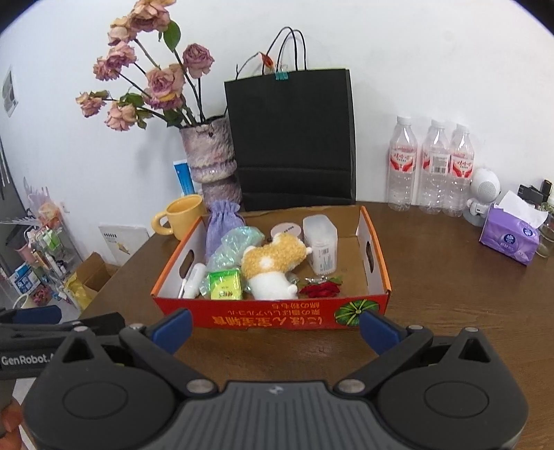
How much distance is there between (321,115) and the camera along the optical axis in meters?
0.421

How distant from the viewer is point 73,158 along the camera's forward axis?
0.913m

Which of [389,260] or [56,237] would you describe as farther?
[56,237]

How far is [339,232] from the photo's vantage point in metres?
0.502

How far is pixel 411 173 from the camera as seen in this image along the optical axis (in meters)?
0.500

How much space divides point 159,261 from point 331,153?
0.427 m

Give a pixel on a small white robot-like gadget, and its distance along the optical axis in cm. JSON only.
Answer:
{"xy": [483, 193], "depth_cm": 43.6}

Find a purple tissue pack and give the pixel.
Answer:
(509, 237)

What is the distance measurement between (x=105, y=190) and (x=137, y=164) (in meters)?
0.315

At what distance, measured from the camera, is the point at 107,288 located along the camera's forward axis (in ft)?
1.584

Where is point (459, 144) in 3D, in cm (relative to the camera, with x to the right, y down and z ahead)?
(40.0, -23.3, 42.5)

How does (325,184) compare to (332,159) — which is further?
(325,184)

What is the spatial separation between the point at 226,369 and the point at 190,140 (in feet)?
1.617

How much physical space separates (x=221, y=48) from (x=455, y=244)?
706mm

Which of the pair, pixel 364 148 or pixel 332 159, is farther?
pixel 364 148

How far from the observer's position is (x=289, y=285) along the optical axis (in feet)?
1.176

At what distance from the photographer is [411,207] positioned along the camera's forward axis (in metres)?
0.574

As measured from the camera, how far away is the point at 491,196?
1.400 feet

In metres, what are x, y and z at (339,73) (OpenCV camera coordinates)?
(0.107, -0.303, 0.357)
